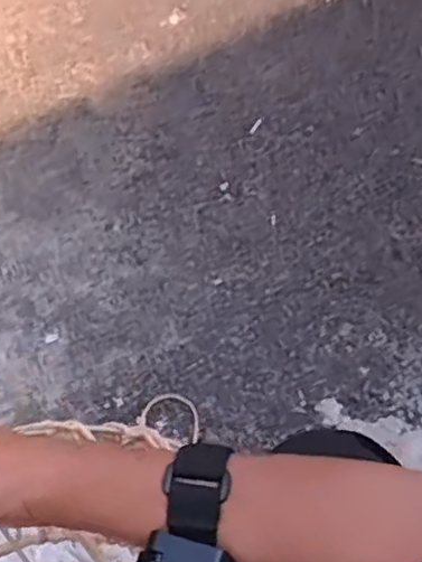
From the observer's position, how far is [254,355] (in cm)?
116.0

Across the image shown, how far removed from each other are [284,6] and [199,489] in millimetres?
1655

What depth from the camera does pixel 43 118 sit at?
5.106 feet

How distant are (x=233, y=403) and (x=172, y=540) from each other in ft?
2.625

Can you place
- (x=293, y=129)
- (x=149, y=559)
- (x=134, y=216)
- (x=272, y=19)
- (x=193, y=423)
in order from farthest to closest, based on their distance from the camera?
(x=272, y=19) → (x=293, y=129) → (x=134, y=216) → (x=193, y=423) → (x=149, y=559)

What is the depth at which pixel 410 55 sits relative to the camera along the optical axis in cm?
168.2

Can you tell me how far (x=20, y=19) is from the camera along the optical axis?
5.886 ft

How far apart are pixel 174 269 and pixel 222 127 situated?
1.299 ft

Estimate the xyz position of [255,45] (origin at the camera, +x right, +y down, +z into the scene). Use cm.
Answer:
(9.2, -49.0, 171.2)

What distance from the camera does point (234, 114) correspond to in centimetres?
157.1

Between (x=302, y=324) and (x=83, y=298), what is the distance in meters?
0.359

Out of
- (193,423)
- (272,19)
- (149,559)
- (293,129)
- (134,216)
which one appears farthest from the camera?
(272,19)

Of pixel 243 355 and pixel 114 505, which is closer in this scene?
pixel 114 505

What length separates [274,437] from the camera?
3.524ft

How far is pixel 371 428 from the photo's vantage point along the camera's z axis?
1095 mm

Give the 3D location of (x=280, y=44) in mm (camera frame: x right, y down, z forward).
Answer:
(145, -494, 1723)

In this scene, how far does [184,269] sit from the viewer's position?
1.274m

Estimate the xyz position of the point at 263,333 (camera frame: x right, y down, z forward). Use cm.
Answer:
(8.2, 8.3, 118.5)

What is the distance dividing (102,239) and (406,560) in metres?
1.090

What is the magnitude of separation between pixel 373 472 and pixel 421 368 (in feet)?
2.960

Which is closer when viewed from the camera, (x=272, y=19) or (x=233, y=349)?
(x=233, y=349)

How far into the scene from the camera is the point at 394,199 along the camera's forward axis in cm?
142.6
